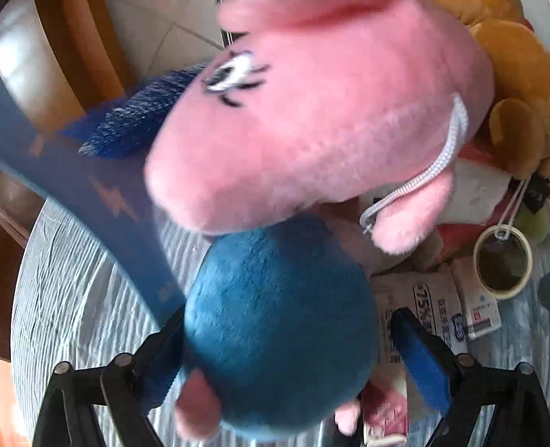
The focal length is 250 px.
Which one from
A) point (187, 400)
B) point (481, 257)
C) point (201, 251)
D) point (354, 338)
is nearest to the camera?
point (187, 400)

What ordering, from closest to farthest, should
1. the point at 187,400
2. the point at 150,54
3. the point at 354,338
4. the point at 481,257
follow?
the point at 187,400 < the point at 354,338 < the point at 481,257 < the point at 150,54

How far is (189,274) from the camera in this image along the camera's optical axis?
196 mm

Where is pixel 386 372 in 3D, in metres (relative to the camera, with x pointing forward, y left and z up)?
(0.112, -0.063, -0.085)

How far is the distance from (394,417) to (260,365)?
0.335 ft

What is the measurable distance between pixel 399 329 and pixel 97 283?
266 millimetres

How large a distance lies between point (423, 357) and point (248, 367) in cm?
6.4

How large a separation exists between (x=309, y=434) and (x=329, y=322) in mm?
115

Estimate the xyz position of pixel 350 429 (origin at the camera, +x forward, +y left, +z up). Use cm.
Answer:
(10.1, -4.2, -12.0)

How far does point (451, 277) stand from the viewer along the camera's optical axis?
0.138m

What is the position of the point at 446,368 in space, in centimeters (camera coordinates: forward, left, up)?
(5.6, -5.6, -4.7)

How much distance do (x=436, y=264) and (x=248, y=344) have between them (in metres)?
0.142

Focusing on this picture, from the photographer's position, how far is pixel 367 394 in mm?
109

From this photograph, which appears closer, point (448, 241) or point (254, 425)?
point (254, 425)

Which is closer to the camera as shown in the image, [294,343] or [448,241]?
[294,343]

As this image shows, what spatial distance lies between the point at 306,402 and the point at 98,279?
0.238 meters

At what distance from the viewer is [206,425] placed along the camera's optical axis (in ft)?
0.202

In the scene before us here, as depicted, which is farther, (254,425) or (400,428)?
(400,428)

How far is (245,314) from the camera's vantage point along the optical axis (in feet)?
0.262

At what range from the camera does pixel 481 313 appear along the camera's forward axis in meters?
0.116

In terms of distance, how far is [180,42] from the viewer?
49.6cm

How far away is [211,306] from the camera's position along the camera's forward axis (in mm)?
83

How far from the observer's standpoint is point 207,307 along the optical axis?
8.4 centimetres
